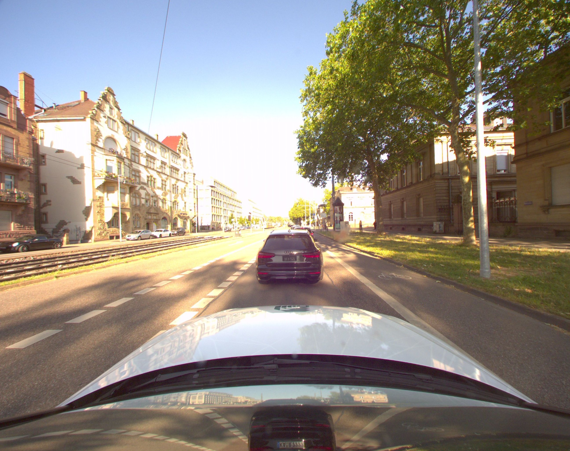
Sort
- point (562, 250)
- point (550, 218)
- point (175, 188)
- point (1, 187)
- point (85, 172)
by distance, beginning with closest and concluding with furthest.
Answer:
1. point (562, 250)
2. point (550, 218)
3. point (1, 187)
4. point (85, 172)
5. point (175, 188)

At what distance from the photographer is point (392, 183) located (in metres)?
30.2

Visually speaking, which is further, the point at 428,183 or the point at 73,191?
the point at 73,191

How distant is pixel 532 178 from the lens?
485 inches

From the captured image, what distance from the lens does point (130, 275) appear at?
6791mm

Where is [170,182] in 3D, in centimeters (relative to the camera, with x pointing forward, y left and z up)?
(4611, 2562, 882)

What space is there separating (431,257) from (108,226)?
3833cm

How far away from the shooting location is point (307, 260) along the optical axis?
5.29m

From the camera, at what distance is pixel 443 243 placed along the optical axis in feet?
39.6

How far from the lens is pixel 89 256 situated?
42.6 feet

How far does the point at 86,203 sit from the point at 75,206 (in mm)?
1382

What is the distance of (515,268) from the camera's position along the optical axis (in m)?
5.79

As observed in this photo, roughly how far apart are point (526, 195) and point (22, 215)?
134ft

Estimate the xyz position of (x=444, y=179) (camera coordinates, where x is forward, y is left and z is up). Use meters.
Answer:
(20.56, -15.02, 4.28)

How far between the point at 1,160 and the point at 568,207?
135 feet

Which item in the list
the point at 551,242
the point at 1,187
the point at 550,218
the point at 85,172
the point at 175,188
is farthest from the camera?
the point at 175,188

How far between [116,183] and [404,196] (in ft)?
128

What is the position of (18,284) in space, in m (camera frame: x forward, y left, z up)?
(5.42, 6.87, -1.52)

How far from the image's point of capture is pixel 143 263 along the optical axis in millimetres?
8820

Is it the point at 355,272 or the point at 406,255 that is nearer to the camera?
the point at 355,272

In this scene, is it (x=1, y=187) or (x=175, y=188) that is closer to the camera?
(x=1, y=187)

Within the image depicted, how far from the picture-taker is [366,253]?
11382mm

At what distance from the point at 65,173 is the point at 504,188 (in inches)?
1979
